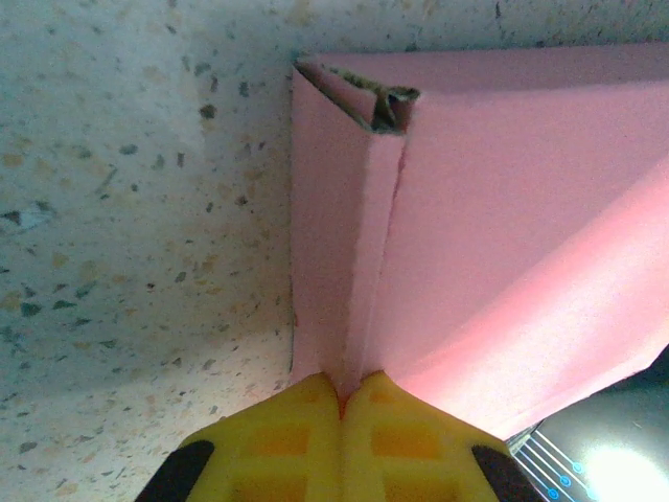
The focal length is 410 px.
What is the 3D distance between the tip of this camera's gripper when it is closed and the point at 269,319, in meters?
0.025

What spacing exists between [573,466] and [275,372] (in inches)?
33.08

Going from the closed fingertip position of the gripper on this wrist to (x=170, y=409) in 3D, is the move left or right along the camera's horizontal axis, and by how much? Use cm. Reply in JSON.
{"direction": "left", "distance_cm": 3.8}

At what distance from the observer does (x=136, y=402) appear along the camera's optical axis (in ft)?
0.275

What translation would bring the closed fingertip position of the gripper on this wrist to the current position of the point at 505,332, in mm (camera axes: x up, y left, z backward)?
(14, -42, -9)

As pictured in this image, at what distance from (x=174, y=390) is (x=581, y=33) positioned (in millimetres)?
135

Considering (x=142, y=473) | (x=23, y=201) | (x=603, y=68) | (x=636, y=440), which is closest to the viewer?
(x=23, y=201)

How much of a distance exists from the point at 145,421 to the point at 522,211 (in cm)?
8.8

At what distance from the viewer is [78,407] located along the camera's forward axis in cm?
7.5

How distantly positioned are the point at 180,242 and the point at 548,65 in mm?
71

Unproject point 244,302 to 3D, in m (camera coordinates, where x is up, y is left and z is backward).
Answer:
(-0.011, 0.019, -0.087)

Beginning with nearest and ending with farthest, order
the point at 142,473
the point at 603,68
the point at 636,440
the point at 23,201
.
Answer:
the point at 23,201
the point at 603,68
the point at 142,473
the point at 636,440

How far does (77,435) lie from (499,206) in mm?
90

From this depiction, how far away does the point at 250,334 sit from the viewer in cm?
9.4

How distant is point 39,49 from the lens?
0.044m

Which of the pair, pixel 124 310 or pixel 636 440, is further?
pixel 636 440

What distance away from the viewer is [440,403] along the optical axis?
0.116 m

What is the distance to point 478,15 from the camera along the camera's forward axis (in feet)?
0.264

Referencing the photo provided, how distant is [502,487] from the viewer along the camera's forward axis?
0.053 meters

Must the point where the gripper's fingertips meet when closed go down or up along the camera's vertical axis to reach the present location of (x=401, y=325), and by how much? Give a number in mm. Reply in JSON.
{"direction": "up", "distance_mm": 20}

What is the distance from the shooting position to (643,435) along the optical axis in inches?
25.98

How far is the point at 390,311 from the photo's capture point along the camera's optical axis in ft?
0.234

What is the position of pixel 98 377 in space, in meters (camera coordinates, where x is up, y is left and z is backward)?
(-0.023, 0.043, -0.074)

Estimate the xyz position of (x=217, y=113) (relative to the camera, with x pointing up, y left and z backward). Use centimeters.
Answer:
(2.0, 1.7, -6.0)

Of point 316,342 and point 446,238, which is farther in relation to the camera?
point 316,342

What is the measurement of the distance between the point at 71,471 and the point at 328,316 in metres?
0.064
